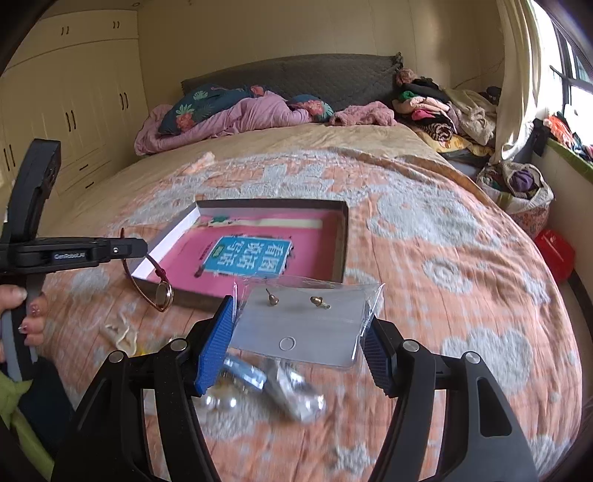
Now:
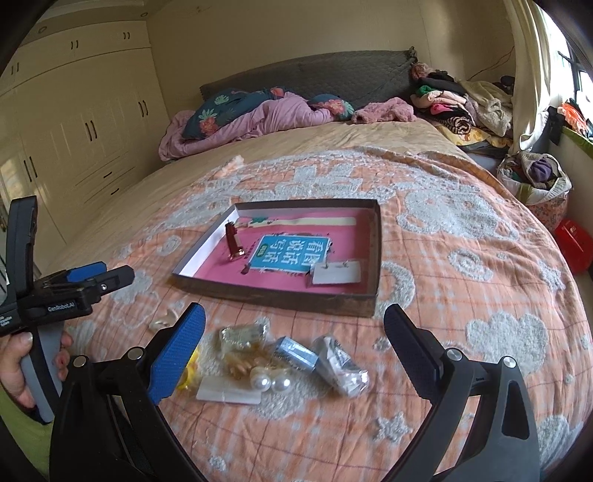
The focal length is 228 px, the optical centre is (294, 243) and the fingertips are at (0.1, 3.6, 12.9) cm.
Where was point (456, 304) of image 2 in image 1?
[430, 318]
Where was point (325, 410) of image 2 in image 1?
[277, 435]
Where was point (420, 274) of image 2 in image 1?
[390, 285]
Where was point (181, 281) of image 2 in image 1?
[133, 282]
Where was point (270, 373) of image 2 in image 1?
[215, 391]
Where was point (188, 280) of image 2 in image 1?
[140, 282]
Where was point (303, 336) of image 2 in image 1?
[254, 350]
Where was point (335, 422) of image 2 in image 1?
[288, 448]
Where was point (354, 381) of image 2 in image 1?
[308, 406]
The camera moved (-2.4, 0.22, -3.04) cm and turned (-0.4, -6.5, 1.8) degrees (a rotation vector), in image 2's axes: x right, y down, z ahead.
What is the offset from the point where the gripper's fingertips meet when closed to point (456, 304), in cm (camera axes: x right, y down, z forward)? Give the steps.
Match in image 1: (430, 318)
Lens distortion: too large to triangulate
Depth ≈ 22.3 cm
Right of the camera ≈ 20.1 cm
Down from the camera ≈ 7.5 cm
Offset = (right, down, depth) - fingertips = (20.1, 7.5, 22.3) - (0.1, 3.6, 12.9) = (20.0, 3.9, 9.4) cm
Between the fingers? no
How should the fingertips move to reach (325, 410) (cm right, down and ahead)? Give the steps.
Match in image 1: (277, 435)
Lens distortion: too large to triangulate
Depth ≈ 17.9 cm
Right of the camera ≈ 3.1 cm
Down from the camera ≈ 16.4 cm
Offset = (right, down, depth) - fingertips = (3.1, 16.4, 17.9) - (0.1, 3.6, 12.9) = (3.0, 12.8, 5.0) cm
Between the fingers? no
